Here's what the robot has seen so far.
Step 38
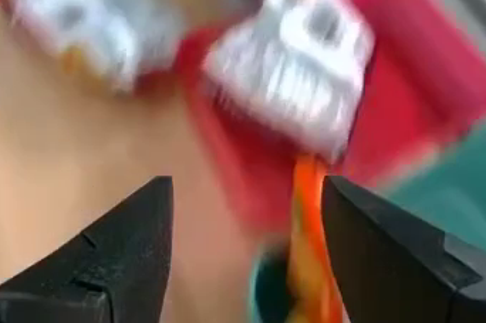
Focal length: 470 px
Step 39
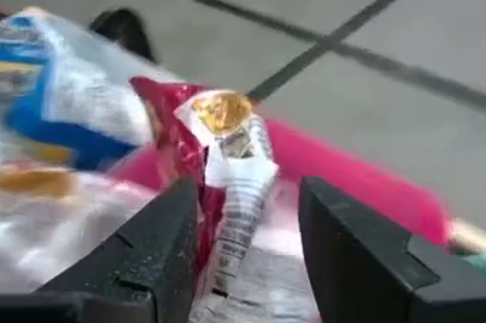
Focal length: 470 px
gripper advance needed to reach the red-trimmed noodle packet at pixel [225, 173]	12 millimetres
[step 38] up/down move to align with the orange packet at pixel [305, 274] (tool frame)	down by 84 millimetres
